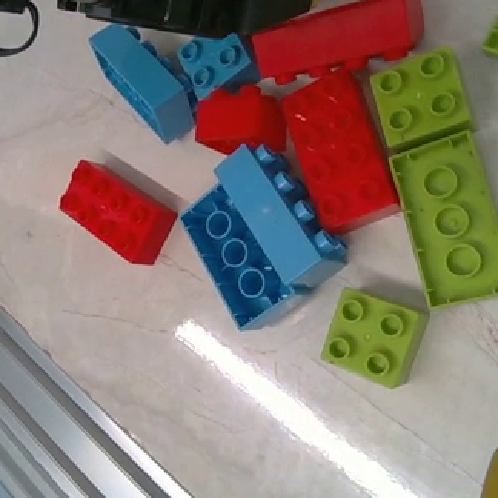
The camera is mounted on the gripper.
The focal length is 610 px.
Q: If a card slides sideways across the lens and the large blue brick at pixel 262,240 is still visible after the lone red brick at pixel 125,211 is hidden, which side did the card come from, right or left?
A: left
Q: To carry the large blue brick at pixel 262,240 over to the lone red brick at pixel 125,211, should the arm head toward the left side of the frame?
A: yes
